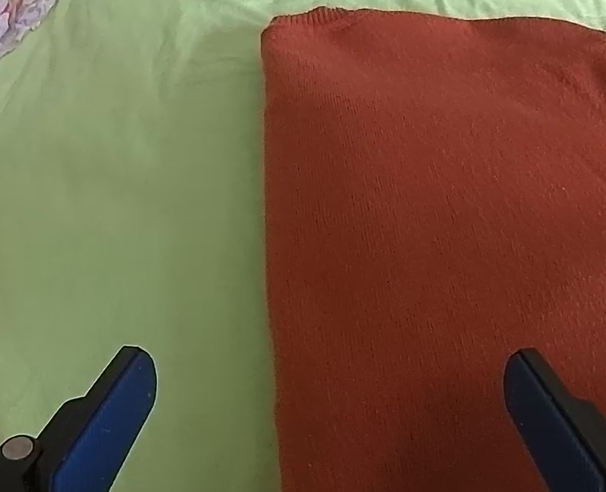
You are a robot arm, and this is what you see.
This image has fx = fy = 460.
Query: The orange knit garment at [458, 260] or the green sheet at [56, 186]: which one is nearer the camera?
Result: orange knit garment
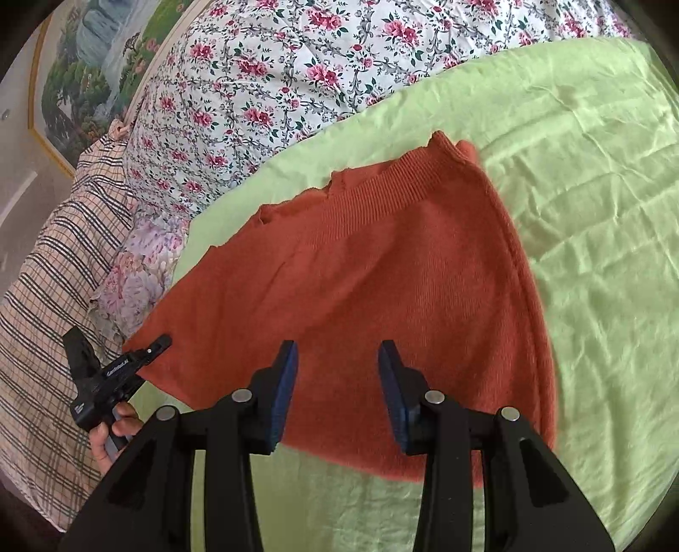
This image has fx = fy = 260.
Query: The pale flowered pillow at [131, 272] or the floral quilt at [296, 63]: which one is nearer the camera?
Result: floral quilt
